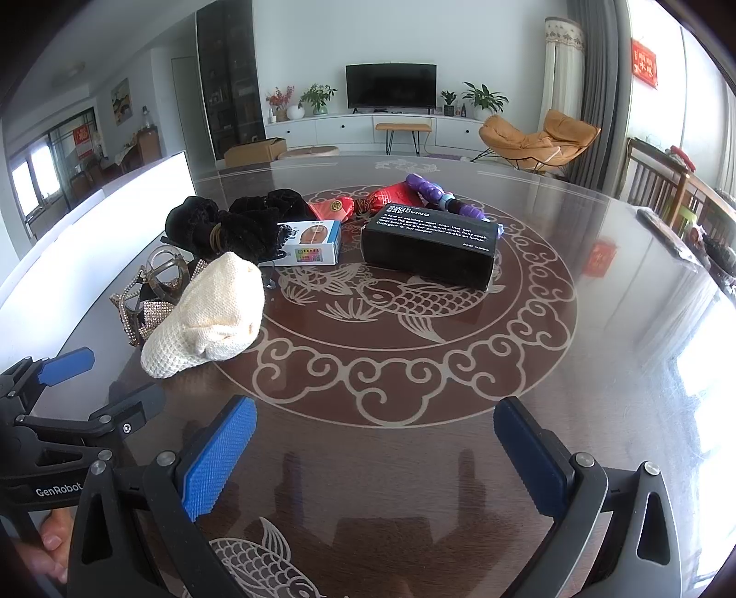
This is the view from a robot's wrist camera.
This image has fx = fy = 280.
Using depth, how far is the surface at [328, 333] from the surface at [429, 302]? 61 mm.
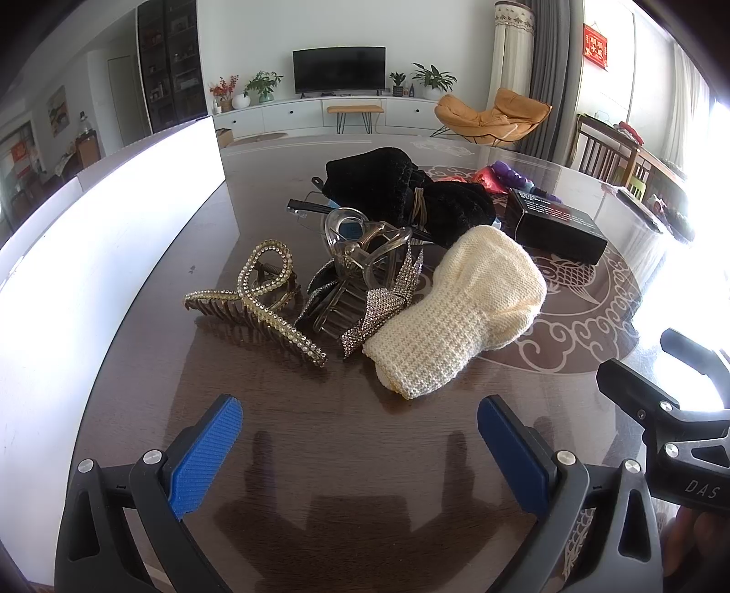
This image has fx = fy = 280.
Using depth, how far is the surface at [134, 397] from the surface at [234, 490]? 95 mm.
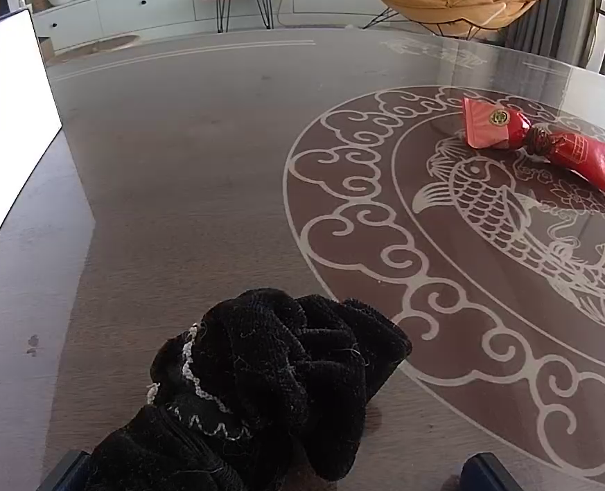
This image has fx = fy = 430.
Using depth, how far is the surface at [552, 413] from the surface at [7, 140]? 305 mm.
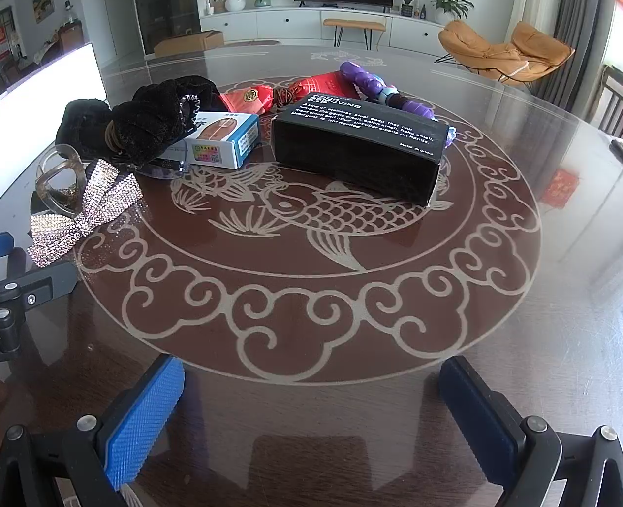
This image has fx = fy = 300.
Using depth, how far is the surface at [452, 349] from the surface at [385, 374]? 27 mm.
